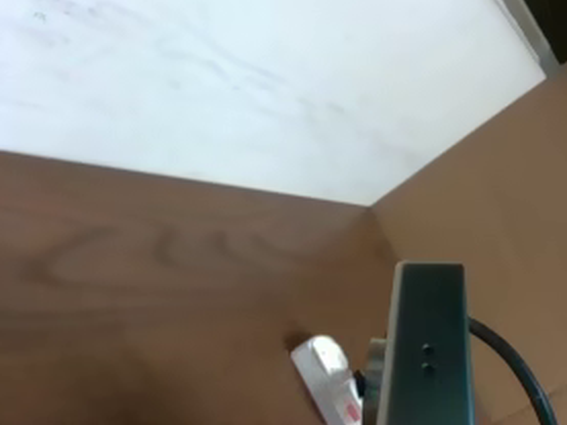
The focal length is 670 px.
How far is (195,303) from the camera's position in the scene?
62.1 centimetres

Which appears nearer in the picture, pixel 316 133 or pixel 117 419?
pixel 117 419

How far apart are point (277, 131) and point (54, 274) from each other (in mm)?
302

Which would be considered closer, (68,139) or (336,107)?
(68,139)

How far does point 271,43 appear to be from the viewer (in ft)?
1.945

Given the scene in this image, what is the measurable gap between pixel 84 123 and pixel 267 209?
0.304 metres

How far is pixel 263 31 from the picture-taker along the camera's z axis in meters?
0.572

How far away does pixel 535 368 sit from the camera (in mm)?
944

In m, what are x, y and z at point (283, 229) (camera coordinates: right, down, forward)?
(0.003, 0.022, 0.842)

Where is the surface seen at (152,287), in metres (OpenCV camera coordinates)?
(-0.107, 0.064, 0.590)

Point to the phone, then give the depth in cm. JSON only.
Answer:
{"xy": [428, 407], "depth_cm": 8.3}

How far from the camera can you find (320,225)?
93.6 cm

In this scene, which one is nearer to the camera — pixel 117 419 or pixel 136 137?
pixel 117 419

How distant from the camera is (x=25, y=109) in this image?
527 mm

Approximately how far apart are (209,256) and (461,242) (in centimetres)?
49.3

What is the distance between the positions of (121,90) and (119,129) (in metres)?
0.054

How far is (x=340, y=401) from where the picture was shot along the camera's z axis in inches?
25.41

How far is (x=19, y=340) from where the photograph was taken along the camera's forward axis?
18.13 inches
